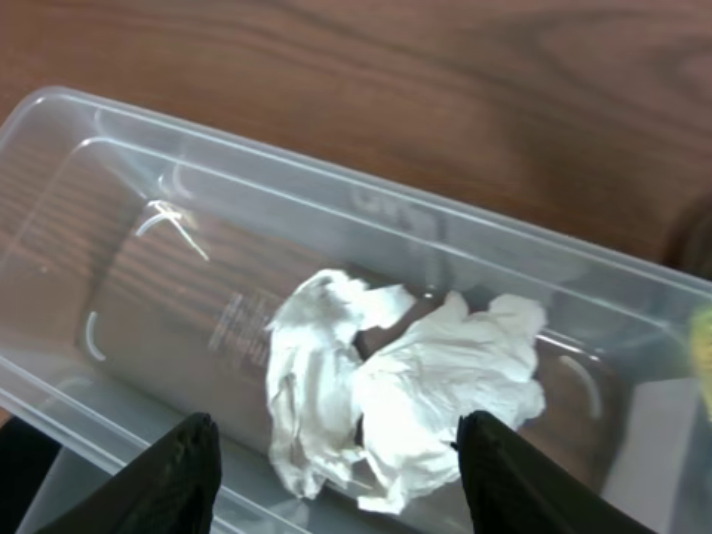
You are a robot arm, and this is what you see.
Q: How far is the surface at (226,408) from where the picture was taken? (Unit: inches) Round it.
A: 10 inches.
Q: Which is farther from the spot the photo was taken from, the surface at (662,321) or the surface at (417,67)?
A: The surface at (417,67).
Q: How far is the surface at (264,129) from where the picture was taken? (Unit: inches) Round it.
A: 13 inches.
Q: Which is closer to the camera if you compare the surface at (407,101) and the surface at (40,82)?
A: The surface at (407,101).
